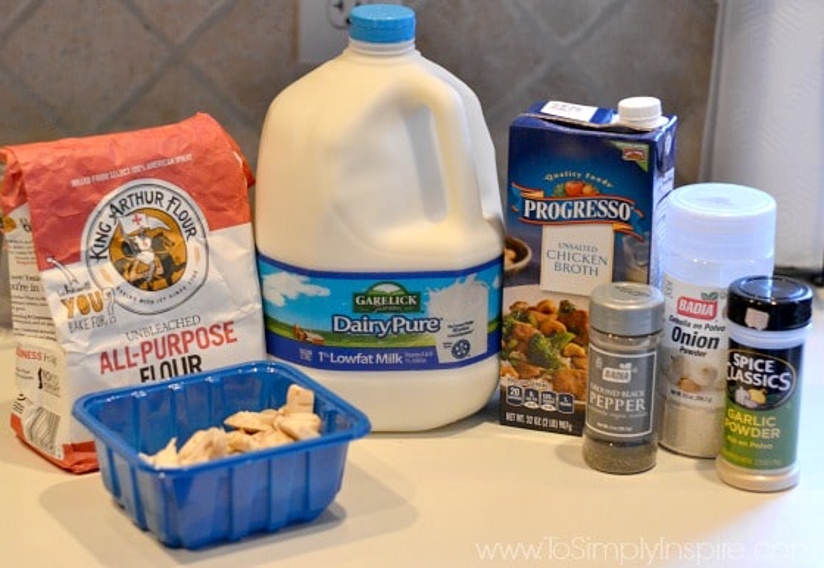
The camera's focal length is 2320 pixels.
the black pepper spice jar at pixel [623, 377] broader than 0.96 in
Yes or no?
Yes

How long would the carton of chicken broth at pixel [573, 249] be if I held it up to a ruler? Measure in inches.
7.5

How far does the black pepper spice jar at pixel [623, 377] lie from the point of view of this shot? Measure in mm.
1342

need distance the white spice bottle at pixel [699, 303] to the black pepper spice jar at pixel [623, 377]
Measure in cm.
6.3

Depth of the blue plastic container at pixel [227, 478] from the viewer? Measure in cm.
126.6

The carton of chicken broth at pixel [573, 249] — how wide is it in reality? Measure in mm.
90

